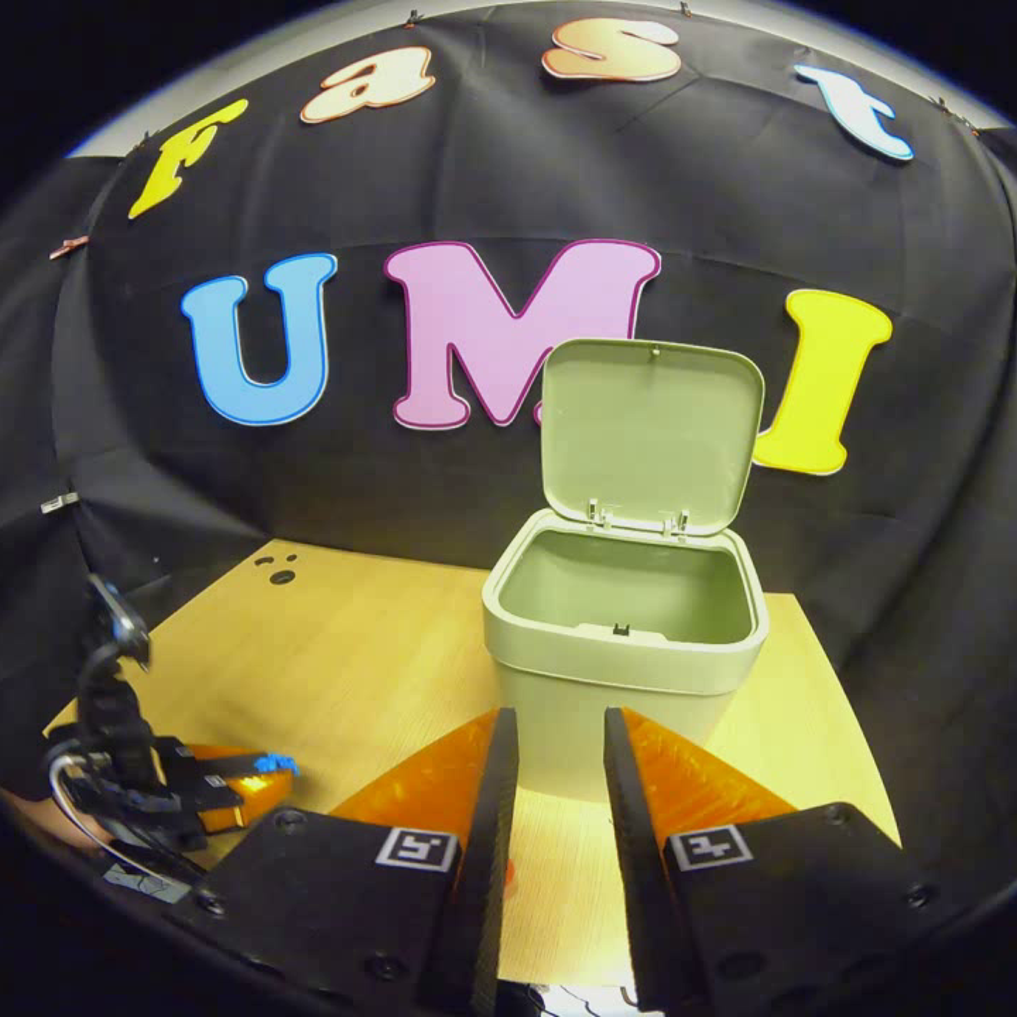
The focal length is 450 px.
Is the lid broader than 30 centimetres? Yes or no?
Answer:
no
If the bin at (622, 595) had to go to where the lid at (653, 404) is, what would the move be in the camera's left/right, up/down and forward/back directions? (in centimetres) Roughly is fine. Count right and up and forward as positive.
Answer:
(1, 20, -12)
